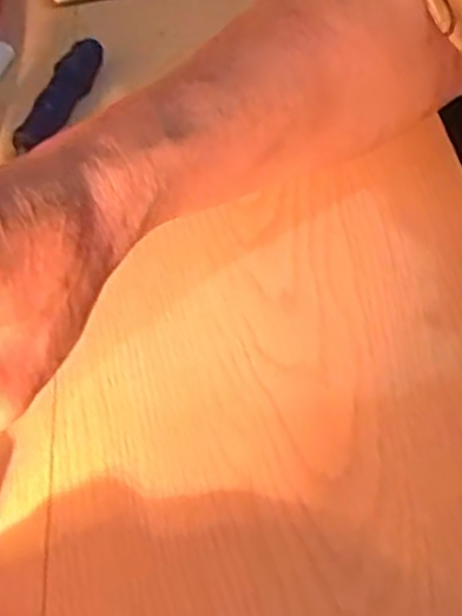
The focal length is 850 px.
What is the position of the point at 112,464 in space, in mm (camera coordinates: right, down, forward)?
(-44, 58, 323)

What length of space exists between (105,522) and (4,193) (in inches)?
5.36

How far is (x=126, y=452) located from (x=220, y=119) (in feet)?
0.43

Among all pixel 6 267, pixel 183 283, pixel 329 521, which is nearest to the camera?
pixel 6 267

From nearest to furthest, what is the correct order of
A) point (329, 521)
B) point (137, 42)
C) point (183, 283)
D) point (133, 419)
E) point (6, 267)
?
point (6, 267), point (329, 521), point (133, 419), point (183, 283), point (137, 42)

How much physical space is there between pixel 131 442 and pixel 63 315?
112 mm

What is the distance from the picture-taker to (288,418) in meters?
0.33

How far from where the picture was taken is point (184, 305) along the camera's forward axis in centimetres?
36.6

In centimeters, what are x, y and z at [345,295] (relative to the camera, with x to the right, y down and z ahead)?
(4.9, -0.6, 36.5)

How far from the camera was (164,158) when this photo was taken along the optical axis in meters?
0.25

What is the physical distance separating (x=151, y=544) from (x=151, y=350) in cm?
8.2

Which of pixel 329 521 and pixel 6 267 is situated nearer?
pixel 6 267

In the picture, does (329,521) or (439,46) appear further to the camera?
(439,46)

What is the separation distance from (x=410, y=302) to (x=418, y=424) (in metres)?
0.06

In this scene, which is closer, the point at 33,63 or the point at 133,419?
the point at 133,419

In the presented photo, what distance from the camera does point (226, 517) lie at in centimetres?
30.7

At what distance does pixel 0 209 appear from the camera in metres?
0.22

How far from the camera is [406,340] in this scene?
0.34 m

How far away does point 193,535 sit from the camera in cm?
30.4

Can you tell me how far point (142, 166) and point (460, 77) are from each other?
0.19 m

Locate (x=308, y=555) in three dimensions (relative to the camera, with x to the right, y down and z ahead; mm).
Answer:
(26, 83, 294)

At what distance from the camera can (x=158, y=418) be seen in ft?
1.09

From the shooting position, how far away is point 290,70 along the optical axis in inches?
11.67
